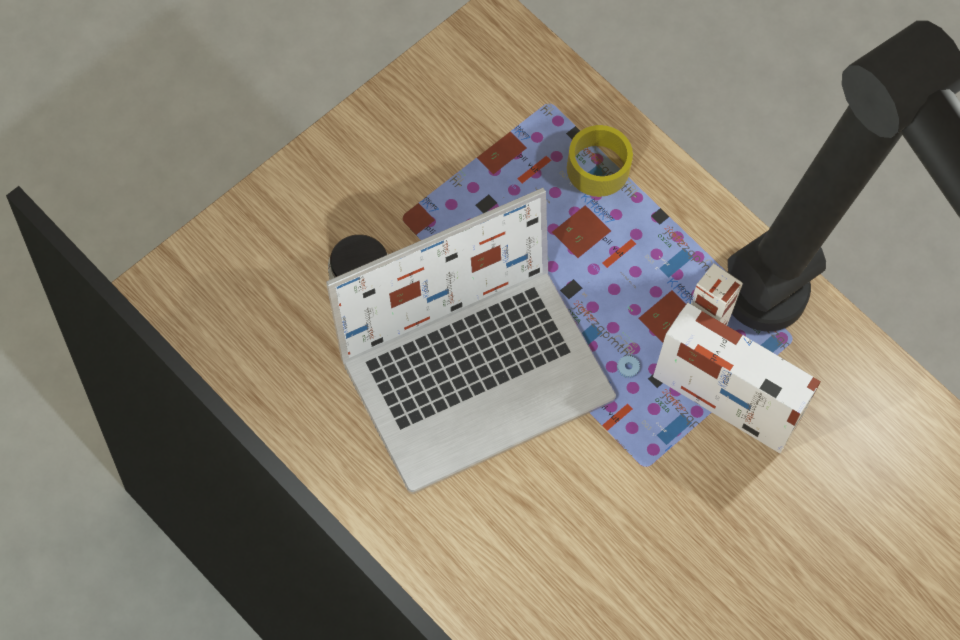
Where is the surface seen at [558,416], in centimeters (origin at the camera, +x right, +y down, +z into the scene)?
(10.8, 13.2, 268.4)

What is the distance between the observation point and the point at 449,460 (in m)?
2.653

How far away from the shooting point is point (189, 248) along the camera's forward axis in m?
2.782

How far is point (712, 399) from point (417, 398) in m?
0.403

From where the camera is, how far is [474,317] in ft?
8.984

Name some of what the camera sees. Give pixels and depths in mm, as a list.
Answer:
- gear (631,362): 2724 mm

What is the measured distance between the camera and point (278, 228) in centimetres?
279.9

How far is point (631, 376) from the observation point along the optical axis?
8.927 feet

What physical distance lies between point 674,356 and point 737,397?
0.328 ft

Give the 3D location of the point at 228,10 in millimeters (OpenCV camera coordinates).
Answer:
(-490, -603, 3815)

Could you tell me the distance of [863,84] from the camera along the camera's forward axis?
2.124 meters

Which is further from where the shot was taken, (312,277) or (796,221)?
(312,277)

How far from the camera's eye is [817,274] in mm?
2686

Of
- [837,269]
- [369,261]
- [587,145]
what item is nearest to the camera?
[369,261]

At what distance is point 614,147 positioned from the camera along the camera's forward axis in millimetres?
2857

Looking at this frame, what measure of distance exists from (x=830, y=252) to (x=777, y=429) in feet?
3.563

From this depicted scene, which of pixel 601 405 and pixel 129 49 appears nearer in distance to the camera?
pixel 601 405

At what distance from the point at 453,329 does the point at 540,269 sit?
0.150 m
